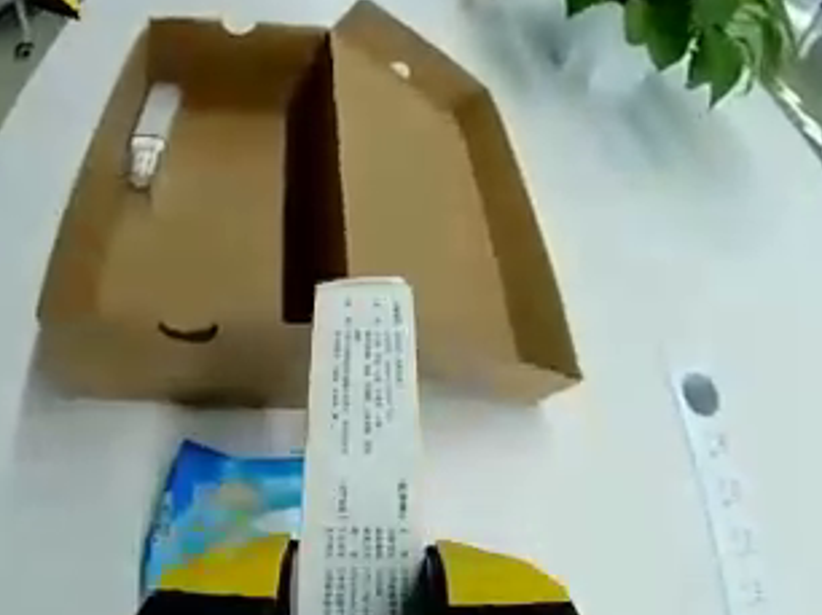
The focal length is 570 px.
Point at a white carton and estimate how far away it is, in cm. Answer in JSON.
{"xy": [361, 551], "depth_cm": 10.8}
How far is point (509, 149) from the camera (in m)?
0.453
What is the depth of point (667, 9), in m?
0.503
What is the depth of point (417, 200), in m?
0.386
